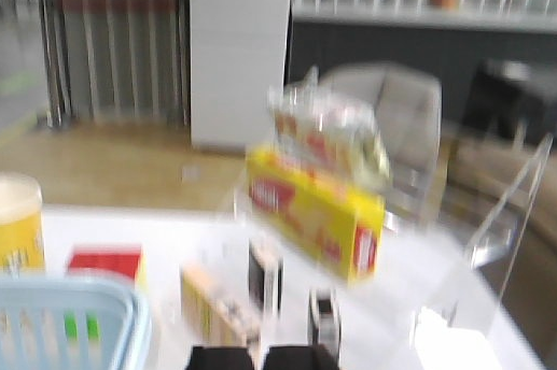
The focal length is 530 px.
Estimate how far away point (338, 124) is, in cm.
52.7
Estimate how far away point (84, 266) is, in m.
0.649
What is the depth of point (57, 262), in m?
0.826
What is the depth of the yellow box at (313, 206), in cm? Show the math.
Physical size ≈ 8.2 cm
Edges: (297, 243), (327, 175)
Apparent size = √((327 − 297)² + (243 − 175)²) = 74 px
Depth = focal length × physical size / apparent size = 530 × 8.2 / 74 = 58.7 cm
